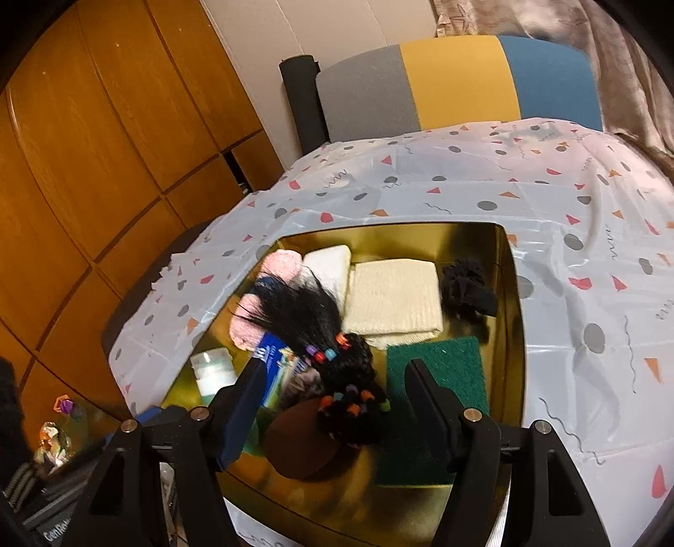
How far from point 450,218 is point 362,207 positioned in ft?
0.493

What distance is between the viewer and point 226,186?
3.523ft

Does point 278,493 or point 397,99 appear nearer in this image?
point 278,493

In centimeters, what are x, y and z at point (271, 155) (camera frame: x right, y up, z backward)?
(-36.7, 80.4, -131.6)

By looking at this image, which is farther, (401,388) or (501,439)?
(401,388)

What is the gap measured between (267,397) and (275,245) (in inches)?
7.89

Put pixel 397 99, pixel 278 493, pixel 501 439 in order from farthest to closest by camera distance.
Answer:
1. pixel 397 99
2. pixel 278 493
3. pixel 501 439

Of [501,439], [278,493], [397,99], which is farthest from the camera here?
[397,99]

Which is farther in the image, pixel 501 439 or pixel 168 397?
pixel 168 397

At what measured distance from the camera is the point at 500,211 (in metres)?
0.293

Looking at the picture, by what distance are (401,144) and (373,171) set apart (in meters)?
0.144

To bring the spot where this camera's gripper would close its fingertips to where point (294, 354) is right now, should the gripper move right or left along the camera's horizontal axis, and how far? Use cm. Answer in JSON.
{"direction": "left", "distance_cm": 3.6}

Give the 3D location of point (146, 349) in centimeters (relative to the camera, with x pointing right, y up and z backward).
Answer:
(-34.2, -10.0, -37.2)

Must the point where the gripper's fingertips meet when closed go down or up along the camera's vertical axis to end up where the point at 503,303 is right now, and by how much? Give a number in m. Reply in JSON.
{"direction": "up", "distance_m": 0.028}

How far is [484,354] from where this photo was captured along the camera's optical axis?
180 millimetres

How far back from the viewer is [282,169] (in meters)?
1.416

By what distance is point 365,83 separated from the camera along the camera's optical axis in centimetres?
72.1

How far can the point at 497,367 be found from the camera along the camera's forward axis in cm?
16.7

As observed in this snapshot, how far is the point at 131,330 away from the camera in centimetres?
45.2

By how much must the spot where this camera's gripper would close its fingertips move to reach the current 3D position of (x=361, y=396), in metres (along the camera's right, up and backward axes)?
(0.014, -0.023, -0.013)

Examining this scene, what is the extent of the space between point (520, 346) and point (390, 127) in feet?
3.032

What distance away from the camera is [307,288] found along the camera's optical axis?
217 millimetres

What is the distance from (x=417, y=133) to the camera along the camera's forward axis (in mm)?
734

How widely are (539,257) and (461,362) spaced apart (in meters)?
0.175

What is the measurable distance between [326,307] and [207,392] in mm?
118

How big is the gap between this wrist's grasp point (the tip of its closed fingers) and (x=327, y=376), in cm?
4.1

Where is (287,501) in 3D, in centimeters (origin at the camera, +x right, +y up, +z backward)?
(-3.6, -15.7, -14.7)
